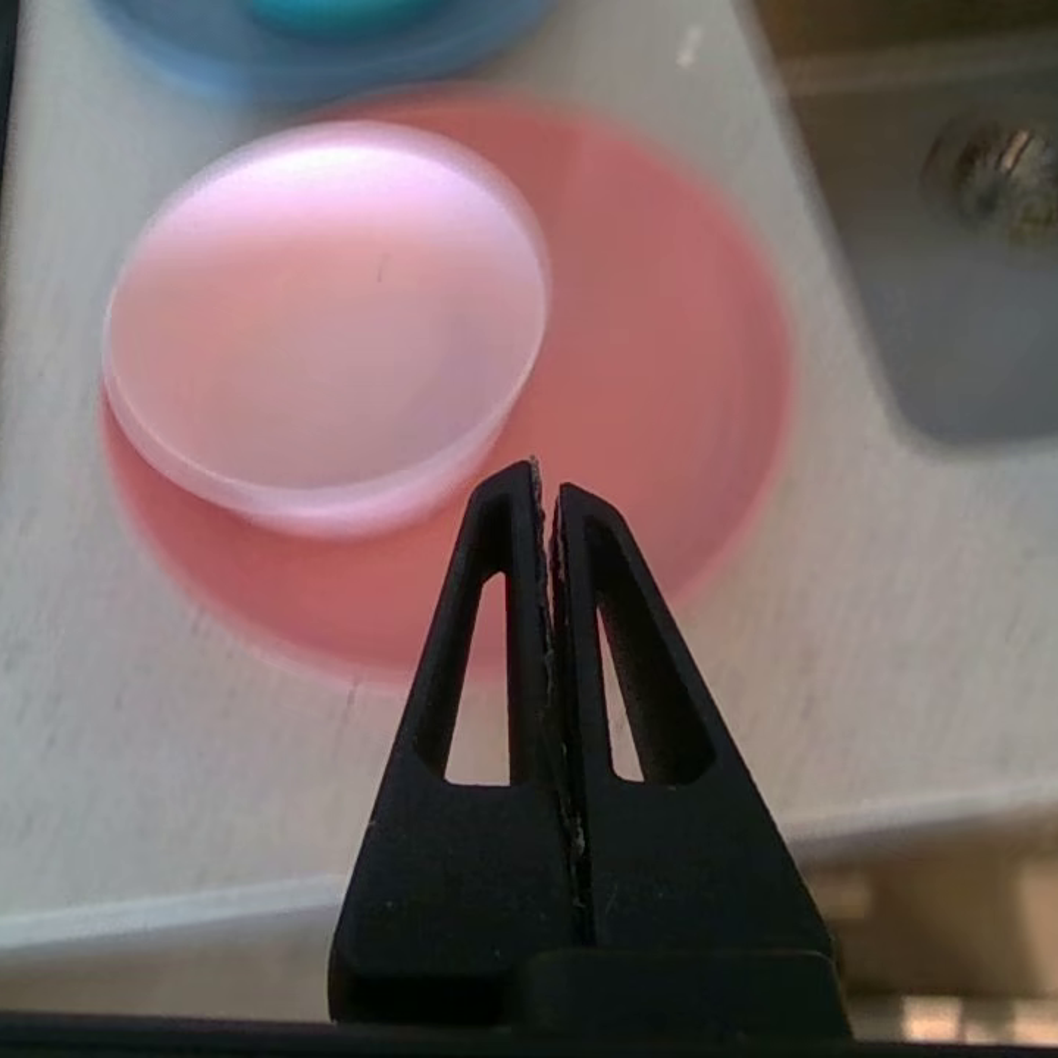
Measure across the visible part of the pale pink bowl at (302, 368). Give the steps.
True span ≈ 12.7 cm
Opposite edges: (232, 510), (422, 130)
Span in the image = √((422 − 232)² + (510 − 130)²) = 425 px
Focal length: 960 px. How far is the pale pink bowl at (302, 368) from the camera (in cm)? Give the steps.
Depth = focal length × true span ÷ span in the image = 960 × 12.7 ÷ 425 = 28.7 cm
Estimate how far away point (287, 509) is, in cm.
26.3
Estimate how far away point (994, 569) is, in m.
0.286
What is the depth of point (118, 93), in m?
0.375
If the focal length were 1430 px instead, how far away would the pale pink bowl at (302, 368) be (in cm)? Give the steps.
Depth = focal length × true span ÷ span in the image = 1430 × 12.7 ÷ 425 = 42.7 cm
